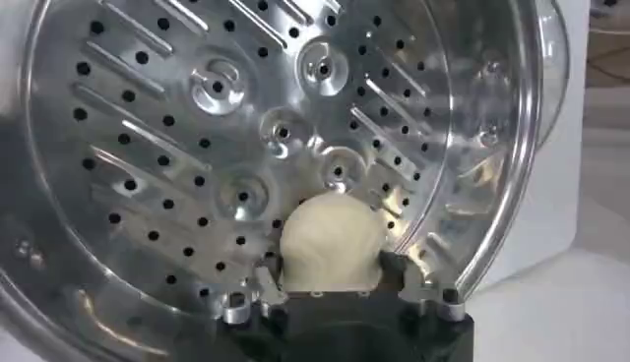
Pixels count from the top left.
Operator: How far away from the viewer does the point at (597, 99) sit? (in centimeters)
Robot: 106.8 cm
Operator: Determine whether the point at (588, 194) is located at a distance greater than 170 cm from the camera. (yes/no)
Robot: No
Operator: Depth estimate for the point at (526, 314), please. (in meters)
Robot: 0.487 m
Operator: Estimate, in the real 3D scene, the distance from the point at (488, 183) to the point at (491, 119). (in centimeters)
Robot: 4.4 cm
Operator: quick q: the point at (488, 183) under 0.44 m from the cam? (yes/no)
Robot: Yes
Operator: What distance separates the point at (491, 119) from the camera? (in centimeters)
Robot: 22.1 cm
